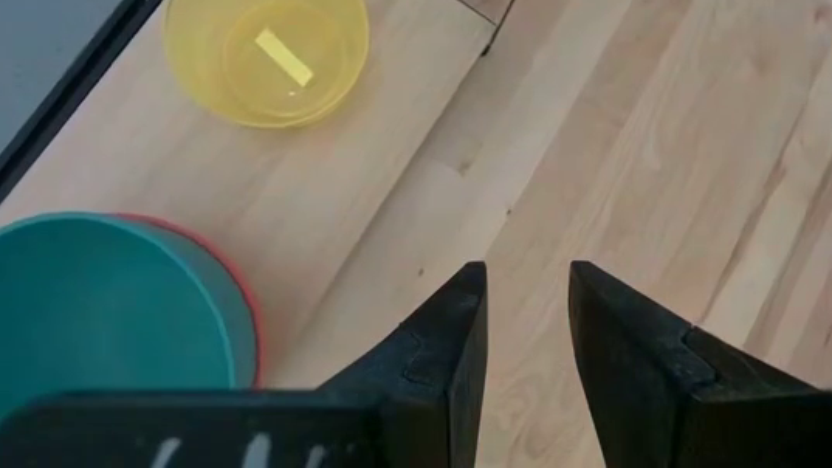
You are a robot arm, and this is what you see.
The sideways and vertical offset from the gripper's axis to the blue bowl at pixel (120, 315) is 21.4 centimeters left and 10.1 centimeters down.
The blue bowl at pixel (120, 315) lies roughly 27.4 centimeters from the fingertips.
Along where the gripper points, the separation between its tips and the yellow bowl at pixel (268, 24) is 26.0 centimeters.
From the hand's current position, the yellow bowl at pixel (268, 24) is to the left.
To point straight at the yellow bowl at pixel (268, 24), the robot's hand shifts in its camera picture up.
